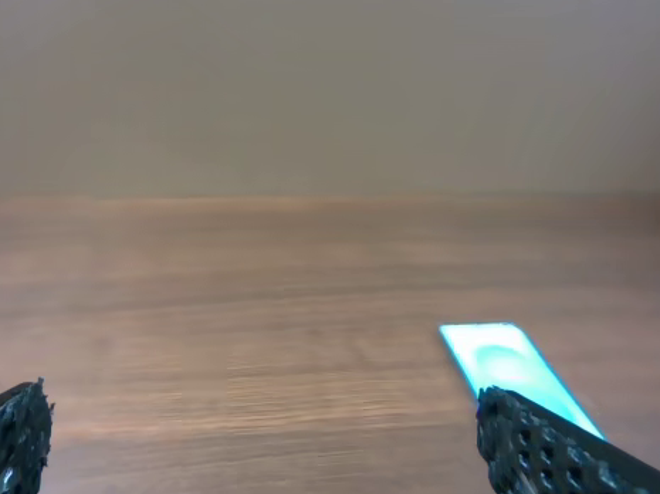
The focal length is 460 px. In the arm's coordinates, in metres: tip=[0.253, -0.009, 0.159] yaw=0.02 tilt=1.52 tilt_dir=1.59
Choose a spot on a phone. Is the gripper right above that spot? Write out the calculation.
Phone: at (501, 361)
Where the gripper would land: below the image
Offset right in the image: about 0.183 m
Offset up in the image: about 0.197 m
Image right, in the arm's axes = (cos(yaw), sin(yaw)) = (cos(0.02), sin(0.02)) = (1.000, 0.020)
Image up, in the arm's axes = (-sin(yaw), cos(yaw)) = (-0.020, 1.000)
Move = offset right * image right + offset up * image up = 0.183 * (1.000, 0.020) + 0.197 * (-0.020, 1.000) = (0.179, 0.201) m
Goal = tip + move = (0.253, -0.009) + (0.179, 0.201) = (0.432, 0.192) m
Distance to move = sqrt(0.179^2 + 0.201^2) = 0.269 m
Lined up (within 0.02 m)? 0.269 >= 0.02, so no
